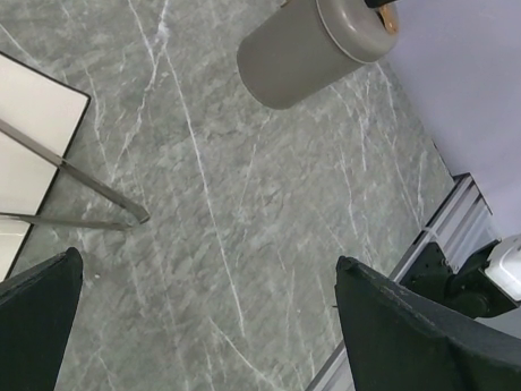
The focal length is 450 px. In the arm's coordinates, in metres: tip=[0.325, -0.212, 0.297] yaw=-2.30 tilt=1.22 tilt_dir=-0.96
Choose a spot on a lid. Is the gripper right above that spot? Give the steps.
Lid: at (353, 26)
Where the gripper would land: (45, 304)
Gap right in the picture ≈ 0.220 m
Gap up in the picture ≈ 0.265 m
Picture right, in the arm's axes = (cos(yaw), sin(yaw)) = (cos(-2.30), sin(-2.30)) = (-0.666, -0.746)
Picture up, in the arm's axes = (-sin(yaw), cos(yaw)) = (0.746, -0.666)
Move = gap right · picture right + gap up · picture up = 0.220 · (-0.666, -0.746) + 0.265 · (0.746, -0.666) = (0.051, -0.341) m
New position = tip + move = (0.325, -0.212) + (0.051, -0.341) = (0.376, -0.553) m
Length of the move = √(0.051² + (-0.341)²) = 0.345 m
Lined up (within 0.02 m)? 0.345 ≥ 0.02, so no
